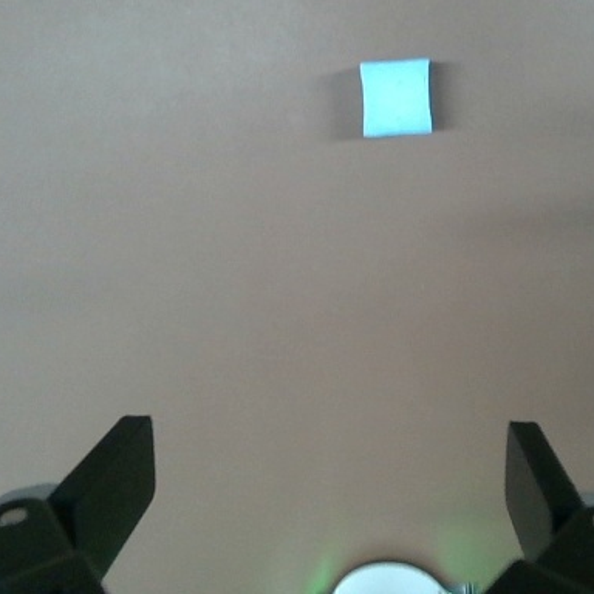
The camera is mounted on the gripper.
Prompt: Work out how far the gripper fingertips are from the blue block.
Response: 42.0 cm

